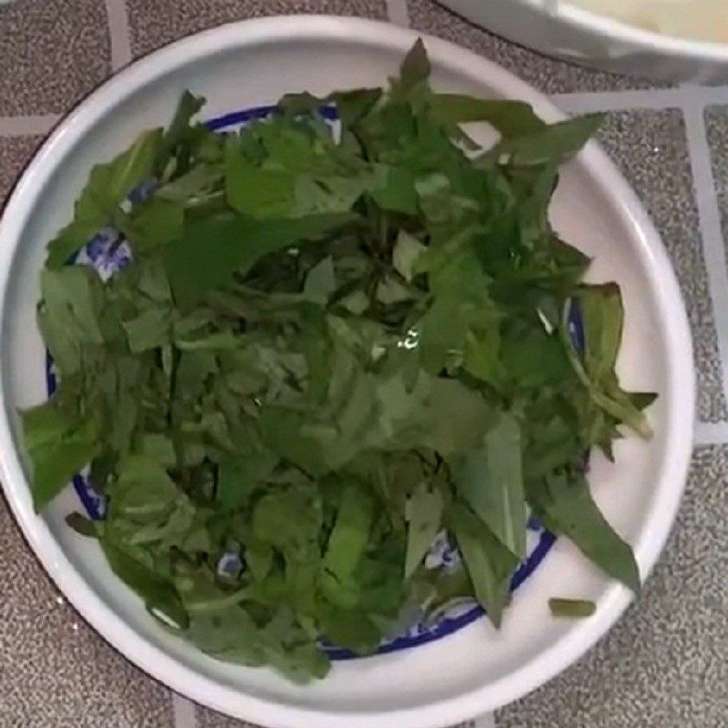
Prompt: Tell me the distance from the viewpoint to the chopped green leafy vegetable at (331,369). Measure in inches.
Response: around 27.8 in

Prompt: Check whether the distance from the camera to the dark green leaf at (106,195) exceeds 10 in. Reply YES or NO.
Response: YES

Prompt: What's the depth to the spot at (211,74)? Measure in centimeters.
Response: around 74.9 cm

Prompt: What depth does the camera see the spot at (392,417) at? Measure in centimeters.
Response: around 70.2 cm

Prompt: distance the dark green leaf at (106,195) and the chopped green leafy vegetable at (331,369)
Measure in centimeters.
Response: around 9.5 cm

